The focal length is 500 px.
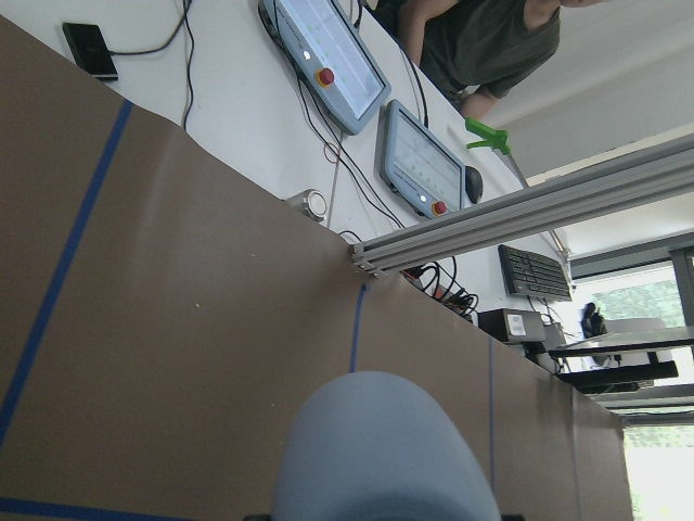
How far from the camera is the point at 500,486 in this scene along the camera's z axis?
3.082ft

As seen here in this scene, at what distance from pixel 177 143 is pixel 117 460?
1.135 feet

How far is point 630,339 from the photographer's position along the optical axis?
1.162m

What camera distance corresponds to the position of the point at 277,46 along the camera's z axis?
91.7 cm

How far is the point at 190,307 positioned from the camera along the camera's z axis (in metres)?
0.554

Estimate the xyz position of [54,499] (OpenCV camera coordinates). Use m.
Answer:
(-0.245, 0.199, 0.420)

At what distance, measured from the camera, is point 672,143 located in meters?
0.501

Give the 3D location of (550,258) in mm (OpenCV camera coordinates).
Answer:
(669, -13, 1657)

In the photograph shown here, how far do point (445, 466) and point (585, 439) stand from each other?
1.349m

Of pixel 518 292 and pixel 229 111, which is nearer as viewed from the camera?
pixel 229 111

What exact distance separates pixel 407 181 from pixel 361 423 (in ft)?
3.282

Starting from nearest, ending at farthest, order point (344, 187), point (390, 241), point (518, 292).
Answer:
point (390, 241) → point (344, 187) → point (518, 292)

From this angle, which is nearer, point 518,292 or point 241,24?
point 241,24

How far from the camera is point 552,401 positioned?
1.201m

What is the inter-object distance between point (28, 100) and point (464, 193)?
3.383 ft

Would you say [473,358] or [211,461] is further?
[473,358]

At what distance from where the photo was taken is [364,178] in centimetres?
103.1

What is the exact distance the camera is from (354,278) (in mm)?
769

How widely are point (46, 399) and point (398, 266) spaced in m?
0.491

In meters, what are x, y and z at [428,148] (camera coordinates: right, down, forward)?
(0.200, -0.280, 1.230)

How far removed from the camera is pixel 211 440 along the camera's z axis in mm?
538

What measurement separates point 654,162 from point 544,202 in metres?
0.114

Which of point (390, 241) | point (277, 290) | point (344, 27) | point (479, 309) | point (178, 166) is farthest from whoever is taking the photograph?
point (479, 309)
